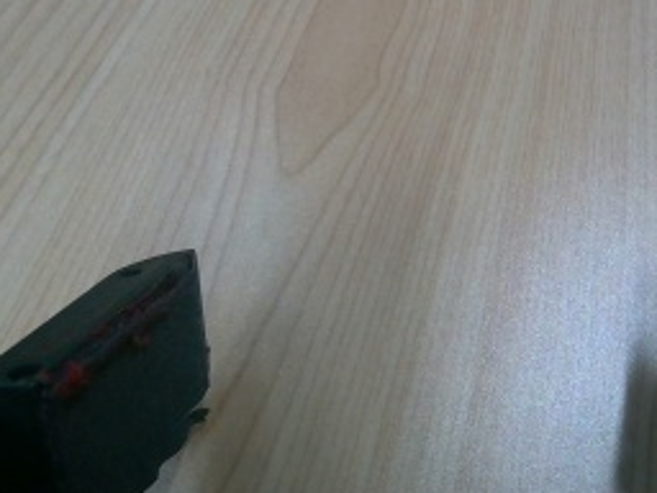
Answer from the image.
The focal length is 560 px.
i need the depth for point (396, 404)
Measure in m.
0.099m
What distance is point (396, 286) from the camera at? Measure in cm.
11.0cm
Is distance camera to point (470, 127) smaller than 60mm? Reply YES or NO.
NO
